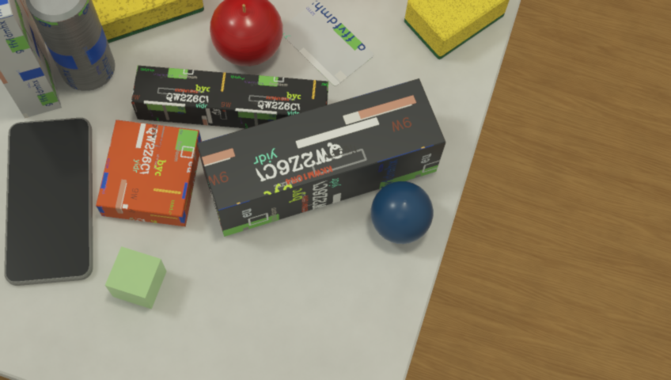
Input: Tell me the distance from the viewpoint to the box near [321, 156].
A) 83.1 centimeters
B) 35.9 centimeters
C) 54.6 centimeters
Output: A)
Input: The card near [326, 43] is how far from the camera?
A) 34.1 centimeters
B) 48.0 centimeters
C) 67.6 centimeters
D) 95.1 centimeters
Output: D)
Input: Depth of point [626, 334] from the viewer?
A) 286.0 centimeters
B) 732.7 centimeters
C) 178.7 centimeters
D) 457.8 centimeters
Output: C)
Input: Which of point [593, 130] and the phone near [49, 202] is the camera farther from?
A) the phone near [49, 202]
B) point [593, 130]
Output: B)
